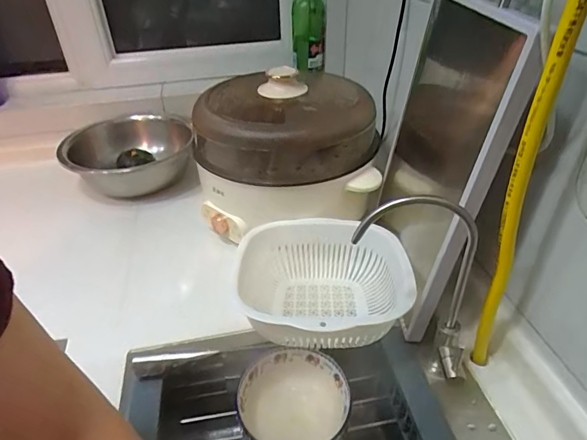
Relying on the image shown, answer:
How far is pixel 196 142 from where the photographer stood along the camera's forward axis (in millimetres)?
708

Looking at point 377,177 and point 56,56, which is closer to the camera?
point 377,177

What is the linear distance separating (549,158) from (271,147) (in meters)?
0.369

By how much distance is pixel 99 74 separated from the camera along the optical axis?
1.022 m

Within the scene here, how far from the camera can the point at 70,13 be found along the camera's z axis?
92.7 centimetres

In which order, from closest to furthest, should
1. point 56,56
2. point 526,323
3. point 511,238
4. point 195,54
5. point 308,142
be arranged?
point 511,238, point 526,323, point 308,142, point 56,56, point 195,54

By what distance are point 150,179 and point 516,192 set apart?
0.725 meters

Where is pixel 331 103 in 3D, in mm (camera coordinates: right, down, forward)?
(70, -218, 777)

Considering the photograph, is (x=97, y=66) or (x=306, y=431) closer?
(x=306, y=431)

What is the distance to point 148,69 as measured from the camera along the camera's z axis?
110.1cm

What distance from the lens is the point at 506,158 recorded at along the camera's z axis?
0.477 m

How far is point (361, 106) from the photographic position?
69.5 cm

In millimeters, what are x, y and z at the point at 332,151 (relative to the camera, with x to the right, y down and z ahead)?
(69, -121, 728)

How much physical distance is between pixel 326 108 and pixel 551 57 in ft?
1.563

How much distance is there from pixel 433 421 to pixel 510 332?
150 mm

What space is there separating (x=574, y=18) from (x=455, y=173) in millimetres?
468

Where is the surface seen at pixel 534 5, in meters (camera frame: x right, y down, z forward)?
(0.272, -0.243, 0.469)

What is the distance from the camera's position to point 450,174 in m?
0.768

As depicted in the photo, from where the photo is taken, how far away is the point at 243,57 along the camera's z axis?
3.949 feet

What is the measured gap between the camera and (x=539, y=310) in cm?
50.5

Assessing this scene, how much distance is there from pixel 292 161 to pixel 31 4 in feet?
2.472

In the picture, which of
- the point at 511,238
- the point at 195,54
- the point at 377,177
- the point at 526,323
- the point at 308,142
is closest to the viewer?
the point at 511,238
